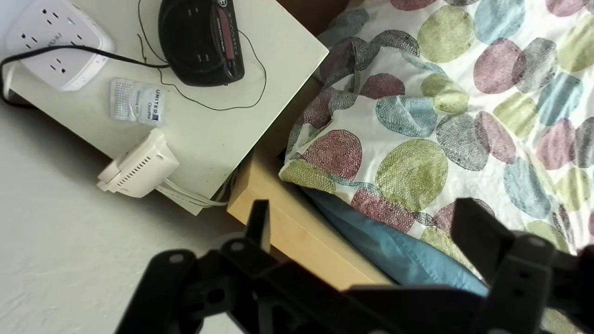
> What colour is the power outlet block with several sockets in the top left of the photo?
The outlet block is white.
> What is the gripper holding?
Nothing.
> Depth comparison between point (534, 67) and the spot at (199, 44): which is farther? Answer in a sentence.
Point (534, 67) is further away.
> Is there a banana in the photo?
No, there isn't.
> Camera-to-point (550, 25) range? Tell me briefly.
Somewhere near 33.0 inches.
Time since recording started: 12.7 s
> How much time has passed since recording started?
12.7 s
